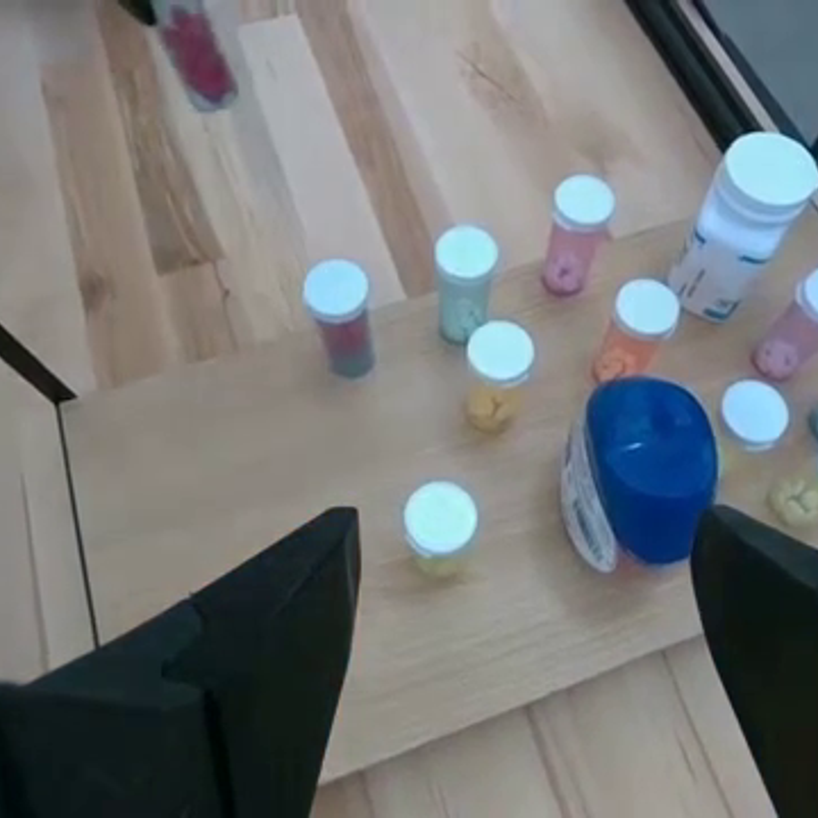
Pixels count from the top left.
The along-axis distance from the fingertips to the slim vial @ (585,194) works out to 0.24 m.
Measured at the fingertips, my distance to the wider blue bottle is 0.15 m.
The in-plane displacement between the gripper axis and the slim vial @ (585,194) amounts to 0.04 m to the right and 0.03 m up.
Right now, the wide white cap @ (439,512) is 0.16 m from the gripper tips.
